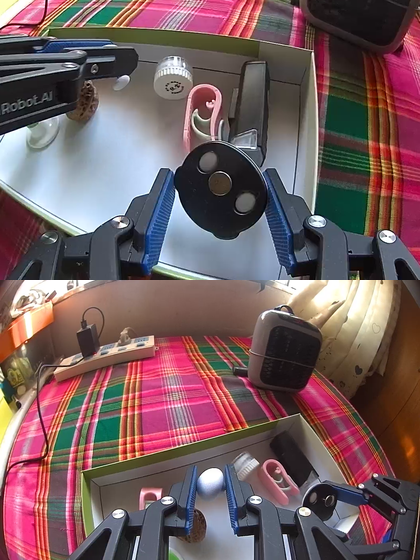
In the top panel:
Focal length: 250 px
the white ribbed cap near (173, 82) real width:
0.026m.
